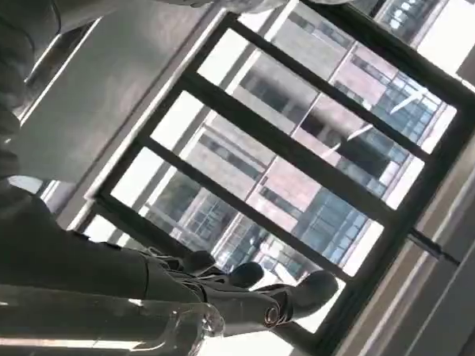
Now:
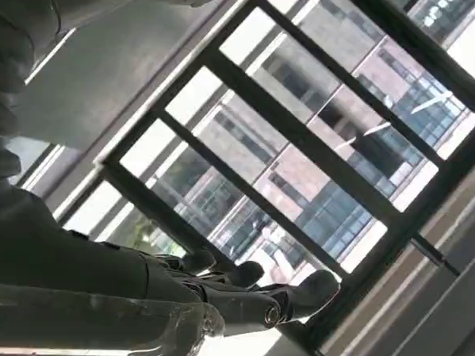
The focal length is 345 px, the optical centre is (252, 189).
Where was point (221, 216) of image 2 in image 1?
[217, 237]
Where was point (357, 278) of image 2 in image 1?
[360, 281]
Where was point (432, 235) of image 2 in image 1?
[428, 228]
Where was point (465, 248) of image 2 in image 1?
[462, 237]
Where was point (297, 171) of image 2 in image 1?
[288, 184]
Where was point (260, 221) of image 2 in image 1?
[257, 237]
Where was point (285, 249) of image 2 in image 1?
[284, 262]
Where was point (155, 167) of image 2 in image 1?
[147, 195]
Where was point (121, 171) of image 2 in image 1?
[113, 203]
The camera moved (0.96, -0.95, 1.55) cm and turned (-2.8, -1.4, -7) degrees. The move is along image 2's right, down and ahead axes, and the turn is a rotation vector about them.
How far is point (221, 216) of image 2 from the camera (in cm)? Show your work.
Match in image 1: (217, 237)
Lens distortion: small
Corrected for the turn = (217, 237) rotated by (2.8, 1.4, 7) degrees = (221, 216)
Disparity in x = 221 - 221 = 0 px, too small to triangulate
Depth ≈ 260.8 cm
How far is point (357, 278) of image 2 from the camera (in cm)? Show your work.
Match in image 1: (360, 281)
Lens distortion: small
Corrected for the turn = (360, 281) rotated by (2.8, 1.4, 7) degrees = (357, 277)
Disparity in y = 277 - 278 = -1 px, too small to triangulate
Depth ≈ 254.6 cm
